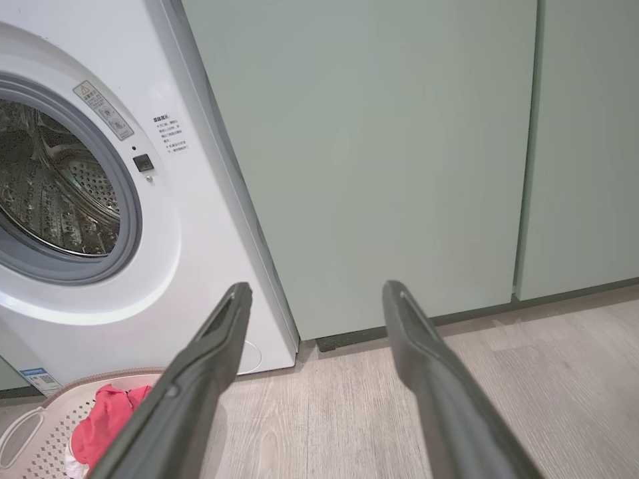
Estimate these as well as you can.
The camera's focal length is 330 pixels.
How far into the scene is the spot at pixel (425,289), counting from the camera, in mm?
607 millimeters
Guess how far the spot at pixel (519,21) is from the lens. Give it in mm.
415 millimeters
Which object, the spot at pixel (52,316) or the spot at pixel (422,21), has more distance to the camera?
the spot at pixel (52,316)
